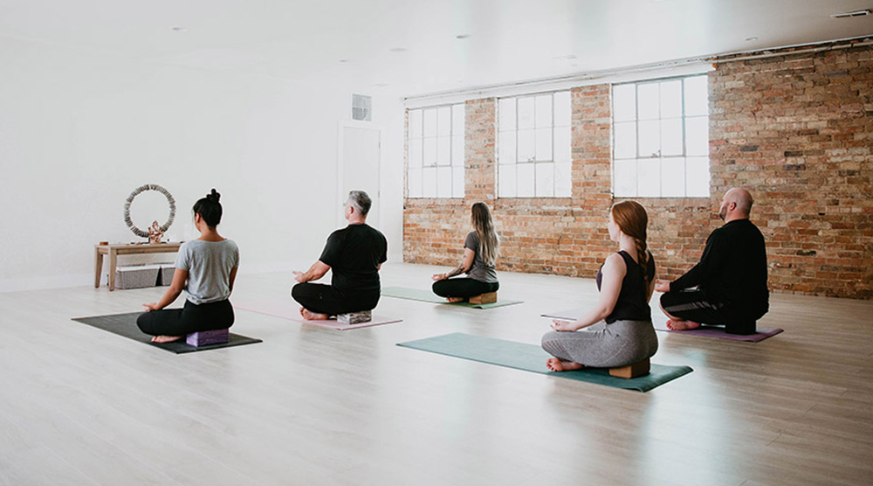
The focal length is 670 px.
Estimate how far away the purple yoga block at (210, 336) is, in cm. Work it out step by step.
Endpoints: (185, 340), (229, 335)
True span ~ 29.2 cm
Apparent span = sqrt((229 - 185)**2 + (340 - 335)**2) = 44 px
Distance from the camera = focal length * true span / apparent span = 670 * 29.2 / 44 = 444.6 cm
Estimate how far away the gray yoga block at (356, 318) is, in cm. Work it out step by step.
Endpoints: (336, 320), (372, 316)
True span ~ 29.0 cm
Apparent span = sqrt((372 - 336)**2 + (320 - 316)**2) = 36 px
Distance from the camera = focal length * true span / apparent span = 670 * 29.0 / 36 = 539.7 cm
